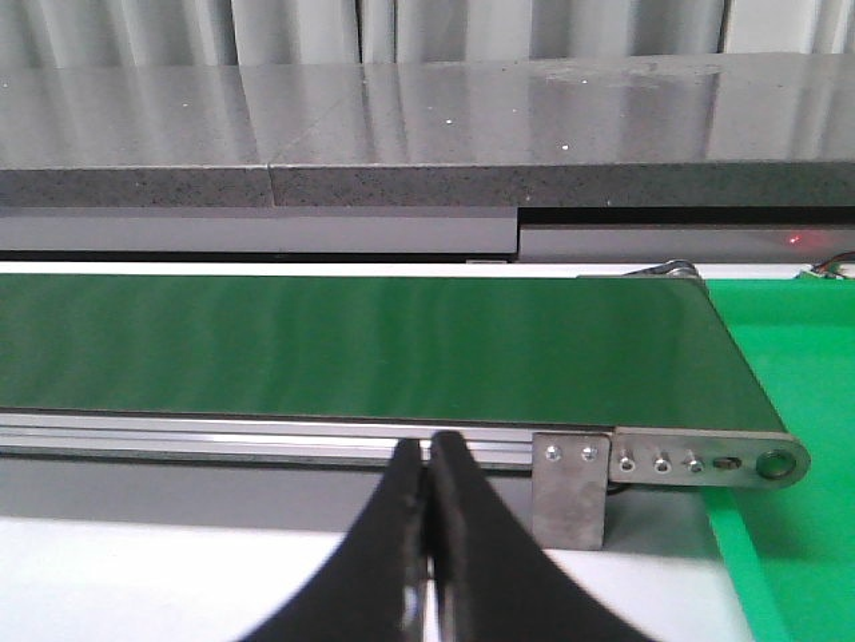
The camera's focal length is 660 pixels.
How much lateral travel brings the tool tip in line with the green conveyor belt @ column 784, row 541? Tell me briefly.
About 169 mm to the right.
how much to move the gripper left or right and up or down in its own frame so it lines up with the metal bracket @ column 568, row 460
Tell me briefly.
It's 61 mm to the right and 99 mm down.
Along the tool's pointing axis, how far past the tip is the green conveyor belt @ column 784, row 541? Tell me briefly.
About 162 mm.
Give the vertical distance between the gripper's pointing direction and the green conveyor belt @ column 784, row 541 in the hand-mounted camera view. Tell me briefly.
A correction of 147 mm down.
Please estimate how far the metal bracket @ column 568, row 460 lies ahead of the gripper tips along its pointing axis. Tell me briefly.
About 157 mm along the axis.
